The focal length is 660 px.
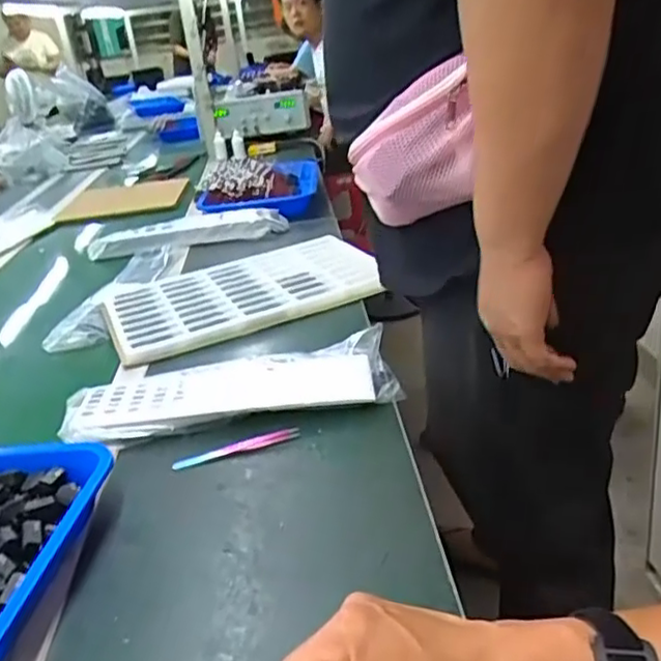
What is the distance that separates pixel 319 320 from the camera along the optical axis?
94.7 centimetres

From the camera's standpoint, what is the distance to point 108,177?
2.049 m

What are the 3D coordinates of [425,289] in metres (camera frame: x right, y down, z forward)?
(0.105, -0.045, 0.734)

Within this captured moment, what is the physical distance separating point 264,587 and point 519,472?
1.379 ft

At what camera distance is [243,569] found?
20.66 inches

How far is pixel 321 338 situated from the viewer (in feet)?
3.013

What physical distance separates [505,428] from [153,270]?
0.670 meters

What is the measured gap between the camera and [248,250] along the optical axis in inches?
51.77

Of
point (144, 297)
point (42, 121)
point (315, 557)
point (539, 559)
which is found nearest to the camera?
point (315, 557)

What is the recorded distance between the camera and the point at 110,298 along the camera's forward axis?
1046 millimetres

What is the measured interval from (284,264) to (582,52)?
646 millimetres

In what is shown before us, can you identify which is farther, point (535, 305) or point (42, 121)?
point (42, 121)

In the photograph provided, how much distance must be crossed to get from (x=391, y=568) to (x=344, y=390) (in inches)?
9.36

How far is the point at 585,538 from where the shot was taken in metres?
0.845

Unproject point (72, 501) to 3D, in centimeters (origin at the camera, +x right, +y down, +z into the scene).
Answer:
(-23.3, 15.4, 59.8)

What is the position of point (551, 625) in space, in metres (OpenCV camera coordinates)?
(0.133, 0.177, 0.398)

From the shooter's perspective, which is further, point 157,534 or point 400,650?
point 157,534

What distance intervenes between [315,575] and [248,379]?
0.274m

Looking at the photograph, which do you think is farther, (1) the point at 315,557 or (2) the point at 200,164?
(2) the point at 200,164

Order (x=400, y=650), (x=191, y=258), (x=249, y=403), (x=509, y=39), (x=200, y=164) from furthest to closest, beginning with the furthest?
(x=200, y=164) → (x=191, y=258) → (x=249, y=403) → (x=509, y=39) → (x=400, y=650)

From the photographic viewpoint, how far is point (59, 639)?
497 mm

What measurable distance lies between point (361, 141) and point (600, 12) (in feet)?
0.834

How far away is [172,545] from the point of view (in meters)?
0.560
